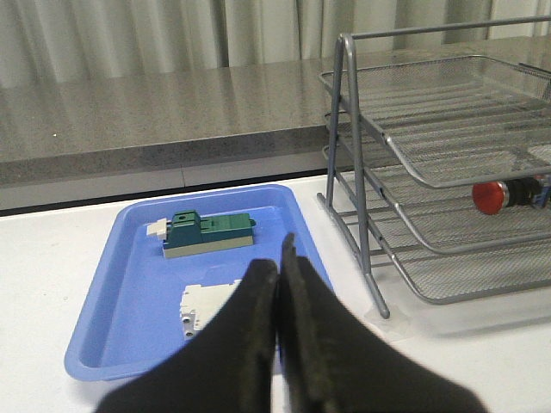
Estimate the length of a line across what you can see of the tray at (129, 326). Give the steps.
True span ≈ 29.7 cm
Edges: (80, 315), (301, 213)
Span in pixels = sqrt((301 - 80)^2 + (315 - 213)^2) = 243 px
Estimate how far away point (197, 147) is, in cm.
70.6
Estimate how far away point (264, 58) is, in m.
1.227
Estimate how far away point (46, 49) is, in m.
1.171
